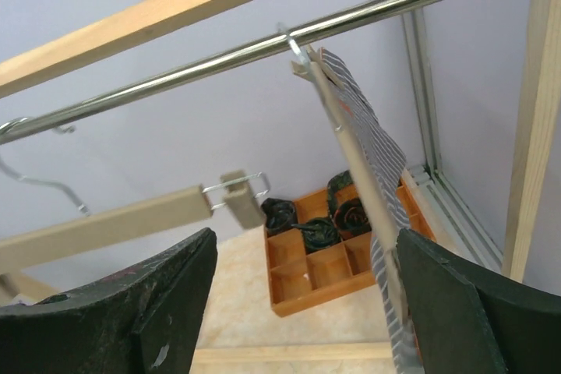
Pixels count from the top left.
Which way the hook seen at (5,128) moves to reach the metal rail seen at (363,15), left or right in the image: right.
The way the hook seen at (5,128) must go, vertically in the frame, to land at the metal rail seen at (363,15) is up.
